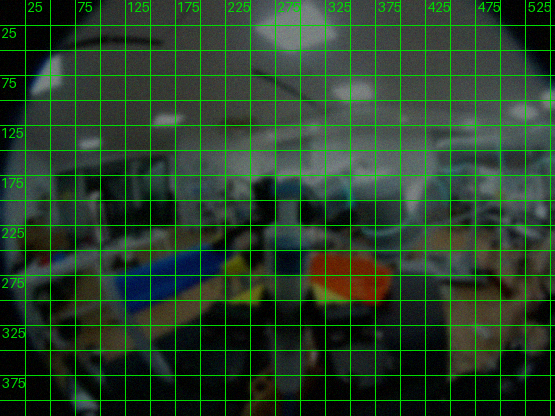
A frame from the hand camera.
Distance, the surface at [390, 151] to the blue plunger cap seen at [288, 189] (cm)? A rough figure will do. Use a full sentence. The distance of the surface at [390, 151] from the blue plunger cap seen at [288, 189] is about 540 centimetres.
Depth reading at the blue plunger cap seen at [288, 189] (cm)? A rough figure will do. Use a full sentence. Measured from the camera, the blue plunger cap seen at [288, 189] is 9 centimetres away.
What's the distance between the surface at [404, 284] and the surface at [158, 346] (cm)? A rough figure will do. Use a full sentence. The surface at [158, 346] lies at a distance from the surface at [404, 284] of about 82 centimetres.
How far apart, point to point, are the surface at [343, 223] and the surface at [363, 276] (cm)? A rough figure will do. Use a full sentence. The segment joining the surface at [343, 223] and the surface at [363, 276] has a length of 179 centimetres.
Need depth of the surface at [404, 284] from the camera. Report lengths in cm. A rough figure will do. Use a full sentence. The distance between the lens and the surface at [404, 284] is 54 centimetres.
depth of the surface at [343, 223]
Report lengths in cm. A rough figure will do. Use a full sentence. The estimated depth of the surface at [343, 223] from the camera is 234 centimetres.
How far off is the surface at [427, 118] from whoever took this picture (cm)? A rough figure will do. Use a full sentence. The range from the camera to the surface at [427, 118] is 282 centimetres.
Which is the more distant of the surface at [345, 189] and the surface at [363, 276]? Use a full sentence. Between the surface at [345, 189] and the surface at [363, 276], the more distant from the lens is the surface at [363, 276].
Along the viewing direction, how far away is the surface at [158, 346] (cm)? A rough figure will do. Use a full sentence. As far as I can tell, the surface at [158, 346] is 31 centimetres from the camera.
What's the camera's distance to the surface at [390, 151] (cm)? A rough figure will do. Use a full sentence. The camera is separated from the surface at [390, 151] by 430 centimetres.
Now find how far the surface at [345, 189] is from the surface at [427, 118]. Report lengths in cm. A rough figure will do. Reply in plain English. Straight-line distance, the surface at [427, 118] to the surface at [345, 189]: 451 centimetres.
